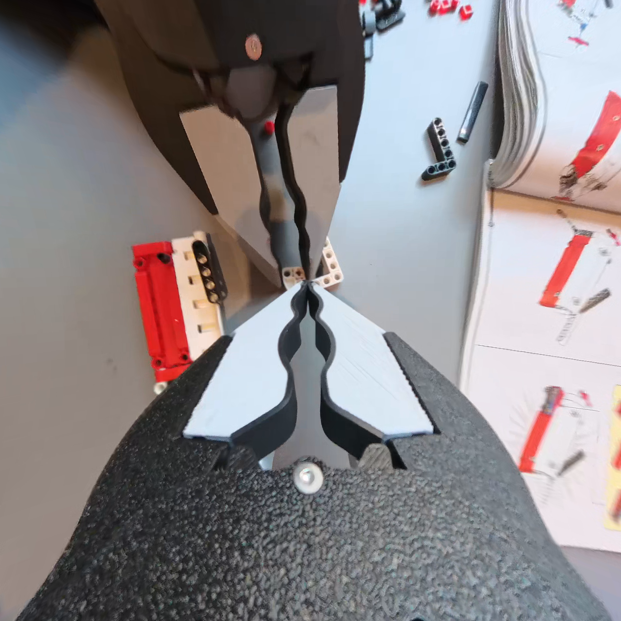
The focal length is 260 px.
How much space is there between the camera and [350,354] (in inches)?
3.46

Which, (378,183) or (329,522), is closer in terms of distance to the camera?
(329,522)

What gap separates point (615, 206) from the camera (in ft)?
0.60

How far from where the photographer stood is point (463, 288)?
0.631 feet

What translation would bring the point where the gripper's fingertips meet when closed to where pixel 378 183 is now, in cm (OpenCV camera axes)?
(5.0, -7.9, 3.8)

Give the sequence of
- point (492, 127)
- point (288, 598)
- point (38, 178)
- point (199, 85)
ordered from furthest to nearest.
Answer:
point (492, 127)
point (38, 178)
point (199, 85)
point (288, 598)

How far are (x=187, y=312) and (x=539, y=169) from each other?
240 millimetres

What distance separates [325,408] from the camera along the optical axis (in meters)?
0.07

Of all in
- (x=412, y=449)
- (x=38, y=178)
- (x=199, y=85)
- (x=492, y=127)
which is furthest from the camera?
(x=492, y=127)

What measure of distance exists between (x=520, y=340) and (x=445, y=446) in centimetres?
17.7

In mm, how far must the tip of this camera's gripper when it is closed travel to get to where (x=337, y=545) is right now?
122

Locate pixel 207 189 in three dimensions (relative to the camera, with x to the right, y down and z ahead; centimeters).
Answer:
(-4.7, -5.5, 11.9)

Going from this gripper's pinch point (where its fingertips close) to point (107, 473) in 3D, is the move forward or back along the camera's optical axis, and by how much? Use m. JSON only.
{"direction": "back", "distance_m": 0.097}

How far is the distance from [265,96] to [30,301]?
190mm

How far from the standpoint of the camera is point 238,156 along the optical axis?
0.377ft

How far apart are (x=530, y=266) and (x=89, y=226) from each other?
1.008 ft

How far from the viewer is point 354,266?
18.7 cm

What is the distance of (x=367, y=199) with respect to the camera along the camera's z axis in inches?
7.46

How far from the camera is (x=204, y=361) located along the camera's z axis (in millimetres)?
84

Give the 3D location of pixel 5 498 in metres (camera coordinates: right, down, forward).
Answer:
(-0.189, 0.117, 0.162)

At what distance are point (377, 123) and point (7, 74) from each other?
25.0cm

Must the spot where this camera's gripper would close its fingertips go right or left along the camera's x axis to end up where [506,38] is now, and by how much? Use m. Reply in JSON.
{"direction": "right", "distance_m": 0.143}

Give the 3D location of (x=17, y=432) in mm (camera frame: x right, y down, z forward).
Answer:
(-184, 77, 164)

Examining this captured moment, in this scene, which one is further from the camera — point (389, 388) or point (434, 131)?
point (434, 131)

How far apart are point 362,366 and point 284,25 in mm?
122

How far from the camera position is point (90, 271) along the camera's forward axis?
171 millimetres
